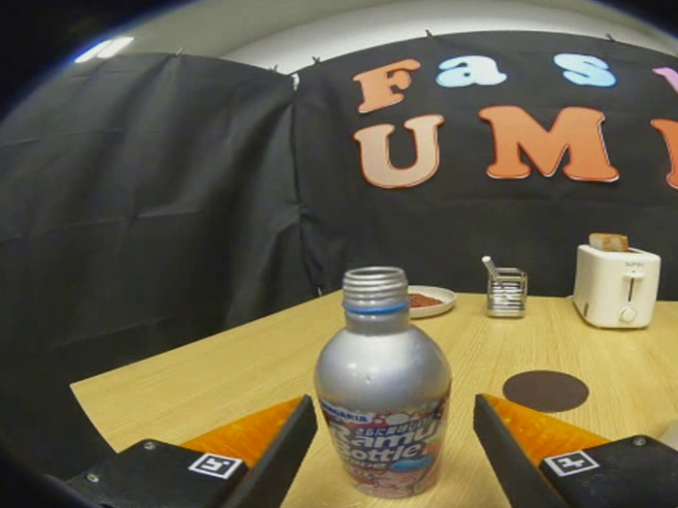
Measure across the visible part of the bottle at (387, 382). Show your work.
Real size ~ 7.0 cm
Edge pixels: (314, 382), (450, 382)
Size in pixels = 450 - 314 = 136 px
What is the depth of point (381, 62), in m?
0.914
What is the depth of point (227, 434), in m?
0.103
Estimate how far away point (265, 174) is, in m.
1.079
